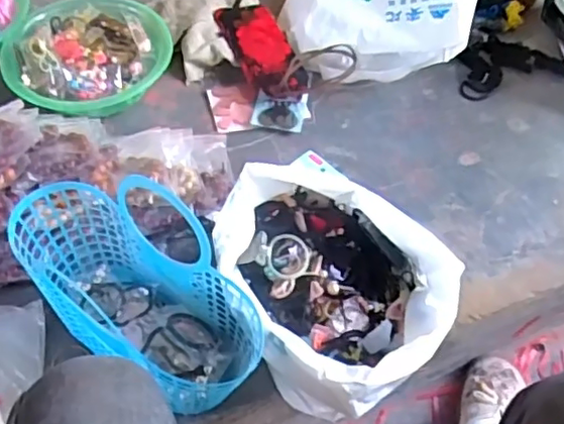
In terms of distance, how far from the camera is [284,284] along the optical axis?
0.71 meters

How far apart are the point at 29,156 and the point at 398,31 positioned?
0.55 metres

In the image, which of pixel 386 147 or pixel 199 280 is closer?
pixel 199 280

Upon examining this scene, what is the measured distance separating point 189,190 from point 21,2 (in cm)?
45.9

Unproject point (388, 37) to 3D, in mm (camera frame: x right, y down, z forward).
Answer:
(159, -259, 937)

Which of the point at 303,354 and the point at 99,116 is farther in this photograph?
the point at 99,116

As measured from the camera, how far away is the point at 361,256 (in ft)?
2.44

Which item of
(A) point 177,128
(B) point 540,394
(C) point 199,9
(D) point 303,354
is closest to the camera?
(B) point 540,394

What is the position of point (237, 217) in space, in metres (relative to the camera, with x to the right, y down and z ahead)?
(-0.049, 0.006, 0.683)

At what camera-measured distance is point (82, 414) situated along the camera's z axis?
44.5 cm

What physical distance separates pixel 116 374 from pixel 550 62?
2.820ft

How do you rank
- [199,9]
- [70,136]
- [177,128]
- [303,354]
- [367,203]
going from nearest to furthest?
[303,354], [367,203], [70,136], [177,128], [199,9]

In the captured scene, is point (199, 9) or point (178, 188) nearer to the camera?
point (178, 188)

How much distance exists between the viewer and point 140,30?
0.95 m

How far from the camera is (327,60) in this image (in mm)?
985

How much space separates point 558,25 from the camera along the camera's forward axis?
1014 millimetres

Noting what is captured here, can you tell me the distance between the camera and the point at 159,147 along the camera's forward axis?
2.678 feet

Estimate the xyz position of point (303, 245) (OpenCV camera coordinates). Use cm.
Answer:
(2.5, 3.9, 72.9)

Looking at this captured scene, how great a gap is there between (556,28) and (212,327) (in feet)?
2.45

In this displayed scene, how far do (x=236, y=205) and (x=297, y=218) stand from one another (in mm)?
89

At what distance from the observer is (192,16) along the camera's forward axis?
100.0cm

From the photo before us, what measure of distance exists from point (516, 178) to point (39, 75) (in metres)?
0.69

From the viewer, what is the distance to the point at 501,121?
95.6 cm
